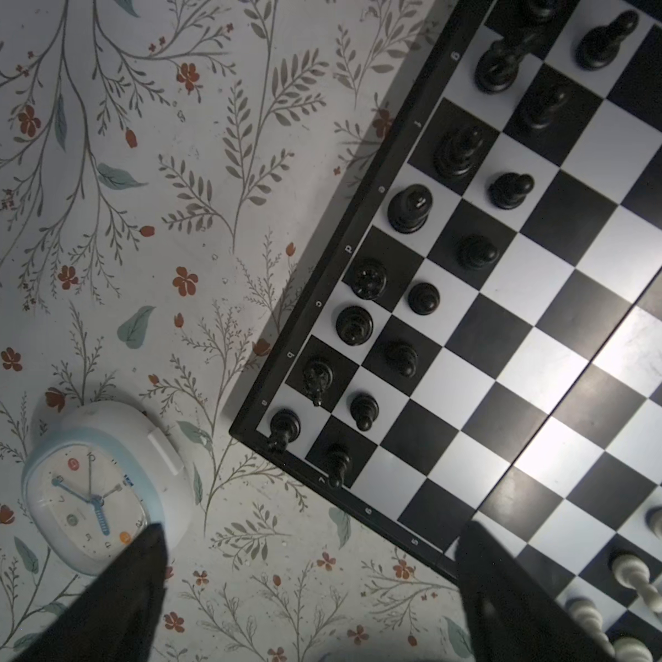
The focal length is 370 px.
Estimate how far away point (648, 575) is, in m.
0.195
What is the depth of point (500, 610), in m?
0.074
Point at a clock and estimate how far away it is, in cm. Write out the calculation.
Pixel: (106, 484)
Edges: (29, 513), (179, 457)
Size in the image = sqrt((179 - 29)^2 + (513 - 457)^2) = 160 px
Physical size: about 10.1 cm
Distance = focal length * physical size / size in the image = 370 * 10.1 / 160 = 23.4 cm
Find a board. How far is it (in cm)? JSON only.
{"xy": [603, 352], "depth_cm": 18.5}
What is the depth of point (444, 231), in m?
0.187
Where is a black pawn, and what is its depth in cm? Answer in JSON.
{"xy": [599, 47], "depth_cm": 15.7}
